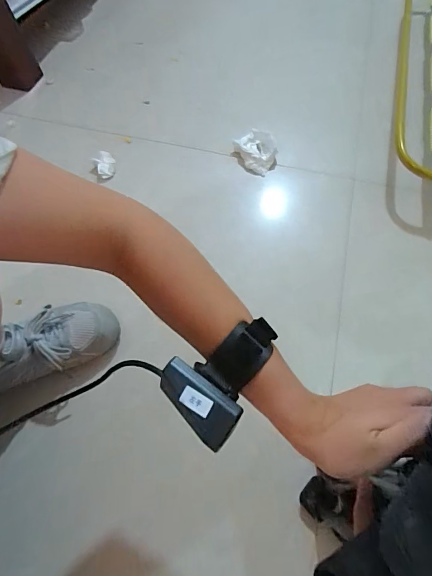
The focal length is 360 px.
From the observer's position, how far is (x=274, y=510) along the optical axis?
1.775 ft

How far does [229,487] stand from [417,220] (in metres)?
0.570

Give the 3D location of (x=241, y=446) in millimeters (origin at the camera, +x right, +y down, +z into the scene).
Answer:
(42, 216, 564)

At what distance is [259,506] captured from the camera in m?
0.545

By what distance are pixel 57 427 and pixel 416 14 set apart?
135.9cm

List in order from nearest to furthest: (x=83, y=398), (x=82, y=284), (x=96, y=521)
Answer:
1. (x=96, y=521)
2. (x=83, y=398)
3. (x=82, y=284)

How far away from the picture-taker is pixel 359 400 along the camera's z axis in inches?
11.82

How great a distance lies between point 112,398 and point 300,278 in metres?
0.363

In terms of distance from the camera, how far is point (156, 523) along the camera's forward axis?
0.548 metres

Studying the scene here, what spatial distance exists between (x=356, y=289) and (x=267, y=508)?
349 millimetres

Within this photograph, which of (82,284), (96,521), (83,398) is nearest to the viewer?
(96,521)

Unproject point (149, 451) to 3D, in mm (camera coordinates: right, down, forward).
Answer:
(-88, 221, 579)

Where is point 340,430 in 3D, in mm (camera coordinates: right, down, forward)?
(93, 100, 279)

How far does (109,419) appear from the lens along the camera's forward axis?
599 mm

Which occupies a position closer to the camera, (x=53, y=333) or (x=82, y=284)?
(x=53, y=333)

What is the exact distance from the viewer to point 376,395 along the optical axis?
0.305m

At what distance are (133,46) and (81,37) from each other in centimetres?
13.8

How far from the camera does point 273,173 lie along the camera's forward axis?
29.28 inches

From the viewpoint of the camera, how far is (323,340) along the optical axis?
0.616 m

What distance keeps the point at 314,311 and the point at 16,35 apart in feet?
3.033

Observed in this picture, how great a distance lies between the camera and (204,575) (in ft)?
1.729

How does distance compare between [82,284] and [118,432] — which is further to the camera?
[82,284]
